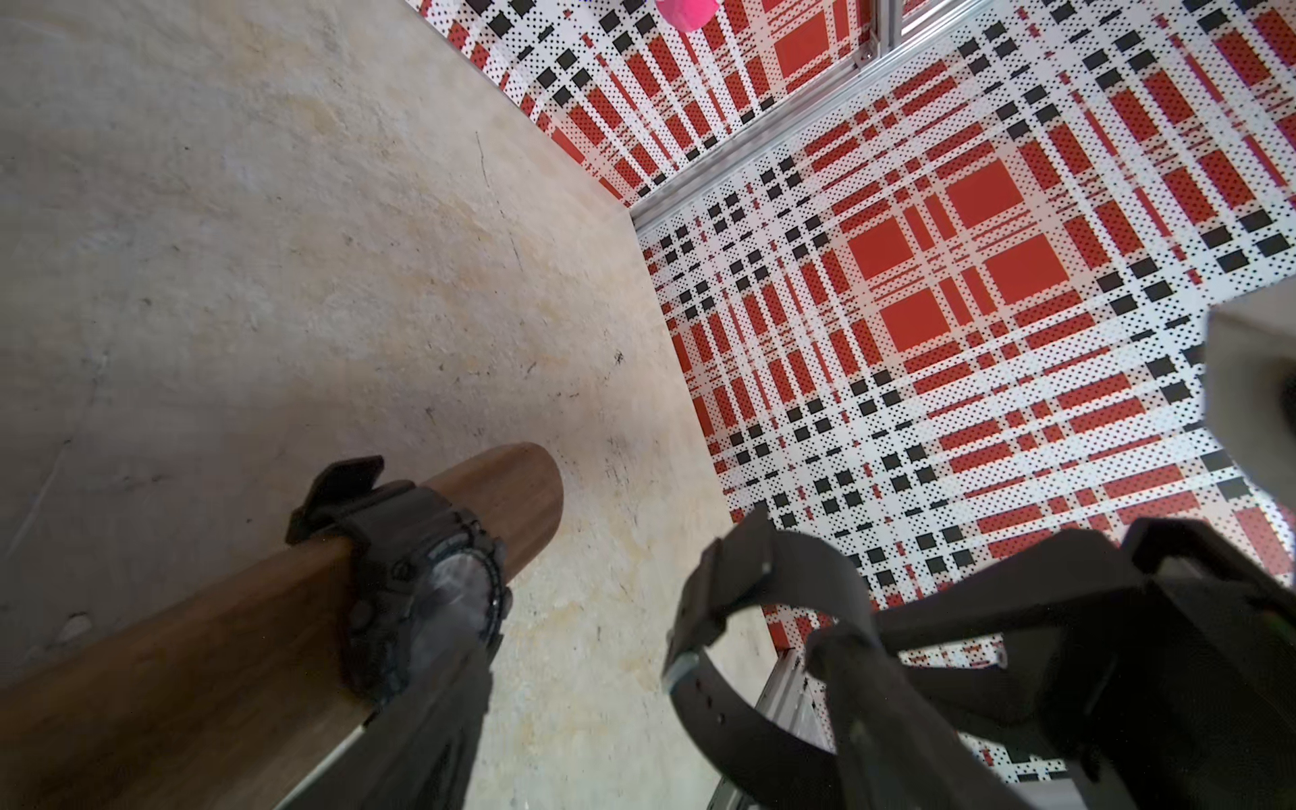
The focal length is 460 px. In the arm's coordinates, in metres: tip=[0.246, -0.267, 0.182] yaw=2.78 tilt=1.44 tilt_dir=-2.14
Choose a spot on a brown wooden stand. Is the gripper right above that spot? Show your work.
Brown wooden stand: pixel (200, 710)
Where the gripper would land: (655, 657)
Error right in the image ≈ -0.047 m
Error up in the image ≈ -0.007 m
Image right, in the arm's axes = (cos(yaw), sin(yaw)) = (cos(2.78), sin(2.78)) = (-0.935, 0.354)
Image up, in the arm's axes = (-sin(yaw), cos(yaw)) = (-0.354, -0.935)
Move = error right × image right + error up × image up = -0.047 × (-0.935, 0.354) + (-0.007) × (-0.354, -0.935) = (0.046, -0.010) m
Goal = tip + move = (0.246, -0.267) + (0.046, -0.010) = (0.292, -0.277) m
Distance to move = √(0.046² + (-0.010)²) = 0.047 m
Lined up (within 0.02 m)? 0.047 ≥ 0.02, so no
